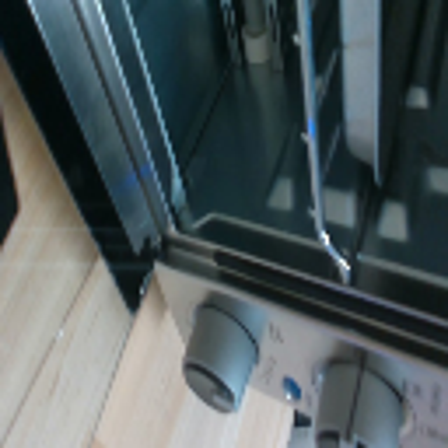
Input: Would you mind estimating how wide the round knob is (cm)?
Output: 2.7 centimetres
Input: Estimate, in the real 3D scene, the distance from the round knob near (218, 351) to the oven near (264, 124). In cm, please.
Output: 8.4 centimetres
